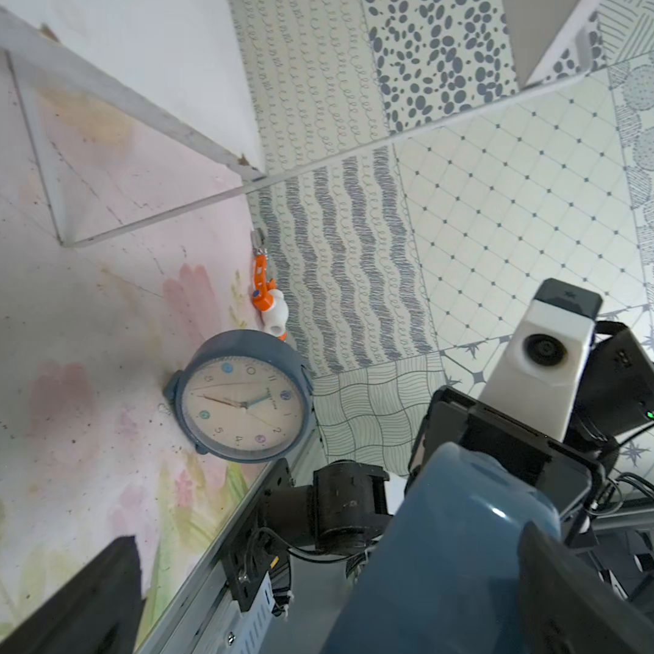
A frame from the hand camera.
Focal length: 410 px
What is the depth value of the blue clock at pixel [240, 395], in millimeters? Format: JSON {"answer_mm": 380}
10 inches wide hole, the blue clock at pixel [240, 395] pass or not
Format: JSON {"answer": true}
